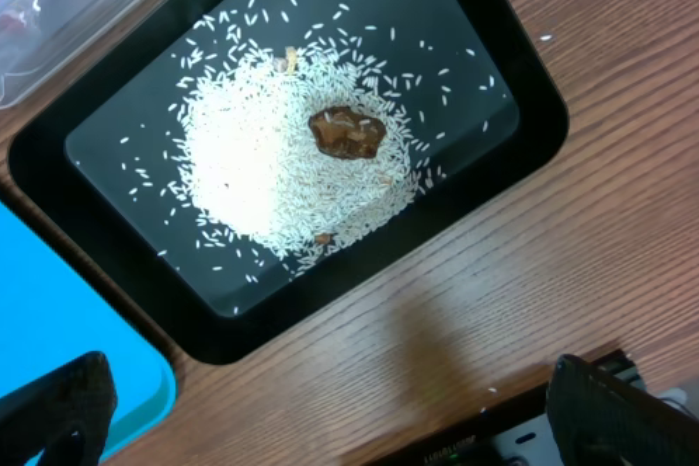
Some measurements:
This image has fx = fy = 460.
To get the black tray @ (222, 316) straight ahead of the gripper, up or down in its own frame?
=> down
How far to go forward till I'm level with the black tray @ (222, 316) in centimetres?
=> 19.8
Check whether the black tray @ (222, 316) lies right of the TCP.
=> no
